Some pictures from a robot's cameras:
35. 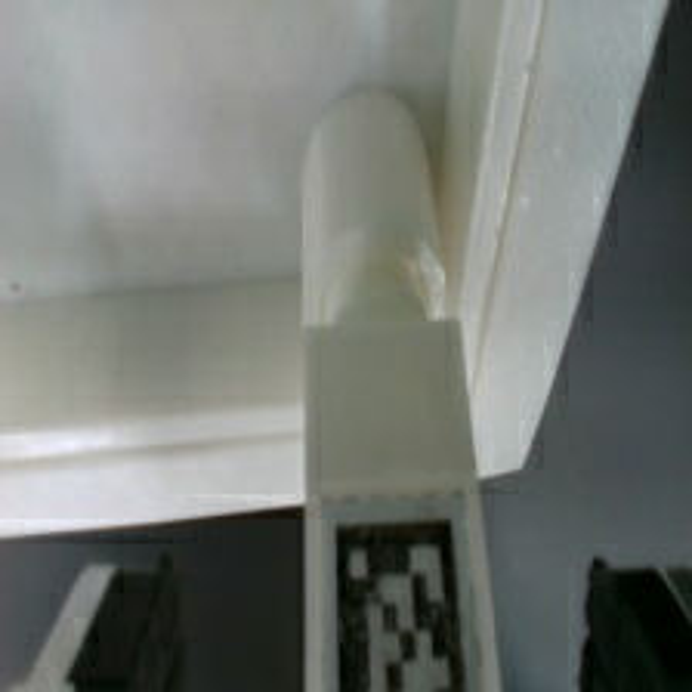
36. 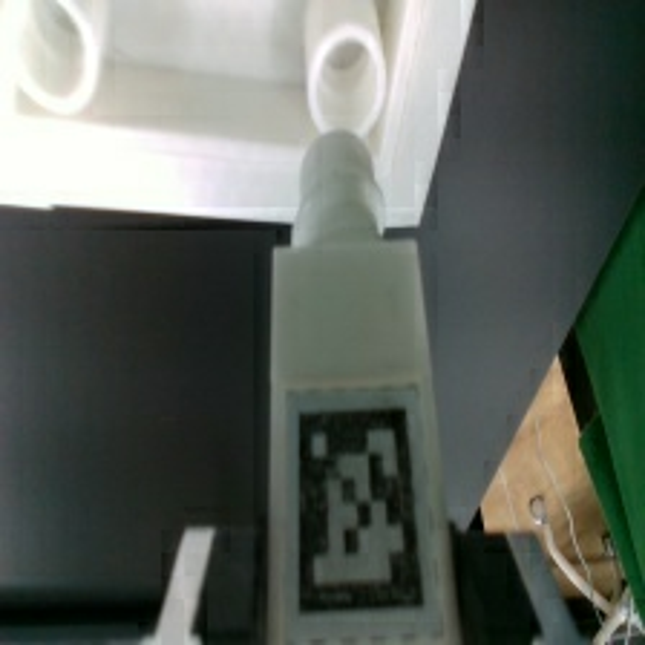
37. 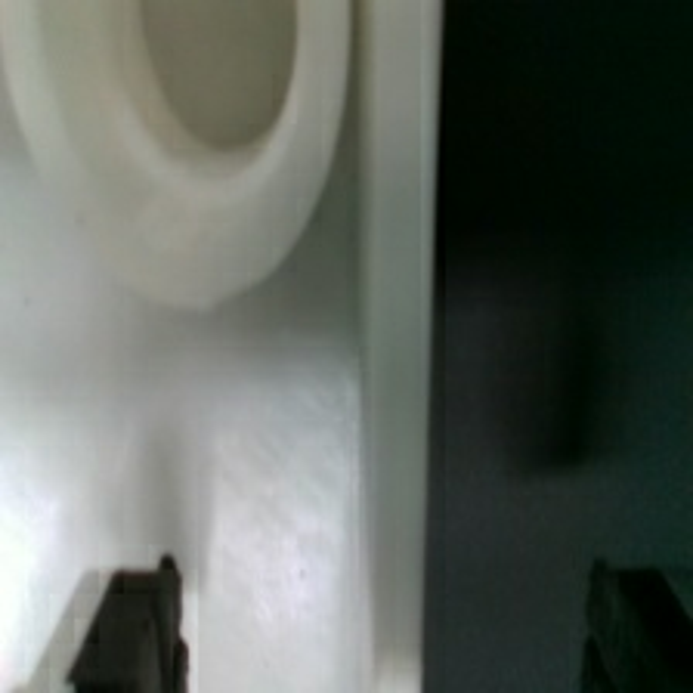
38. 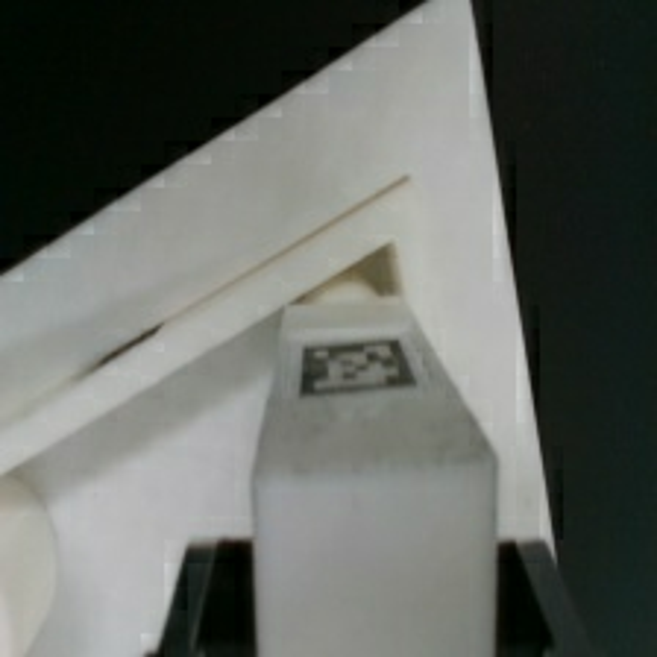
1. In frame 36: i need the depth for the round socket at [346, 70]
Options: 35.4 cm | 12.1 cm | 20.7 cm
20.7 cm
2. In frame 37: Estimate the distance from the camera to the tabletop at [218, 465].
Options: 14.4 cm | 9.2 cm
9.2 cm
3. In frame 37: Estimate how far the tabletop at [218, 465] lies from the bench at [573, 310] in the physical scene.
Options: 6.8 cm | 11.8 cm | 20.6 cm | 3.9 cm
6.8 cm
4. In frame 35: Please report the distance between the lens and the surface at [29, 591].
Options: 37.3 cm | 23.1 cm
23.1 cm
